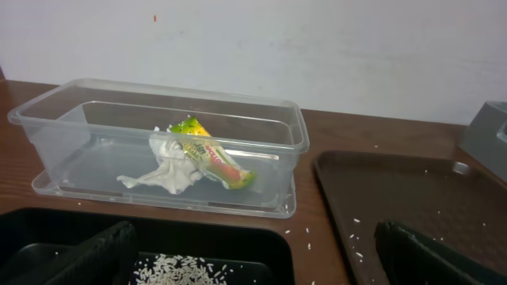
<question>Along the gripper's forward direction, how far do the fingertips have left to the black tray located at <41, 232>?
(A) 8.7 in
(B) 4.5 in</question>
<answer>B</answer>
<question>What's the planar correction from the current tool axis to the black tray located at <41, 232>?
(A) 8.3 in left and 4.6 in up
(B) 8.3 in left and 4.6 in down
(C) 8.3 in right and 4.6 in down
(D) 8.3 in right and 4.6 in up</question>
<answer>B</answer>
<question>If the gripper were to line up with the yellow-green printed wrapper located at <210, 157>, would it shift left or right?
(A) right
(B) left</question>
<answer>B</answer>
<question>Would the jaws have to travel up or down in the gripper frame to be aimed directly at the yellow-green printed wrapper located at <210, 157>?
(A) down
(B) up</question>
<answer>A</answer>
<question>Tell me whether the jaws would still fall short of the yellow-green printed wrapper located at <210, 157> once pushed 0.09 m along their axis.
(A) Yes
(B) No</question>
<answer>A</answer>
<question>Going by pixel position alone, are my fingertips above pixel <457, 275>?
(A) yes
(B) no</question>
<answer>A</answer>
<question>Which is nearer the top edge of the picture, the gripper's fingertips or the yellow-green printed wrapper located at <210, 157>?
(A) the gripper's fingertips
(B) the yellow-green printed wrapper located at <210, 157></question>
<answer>B</answer>
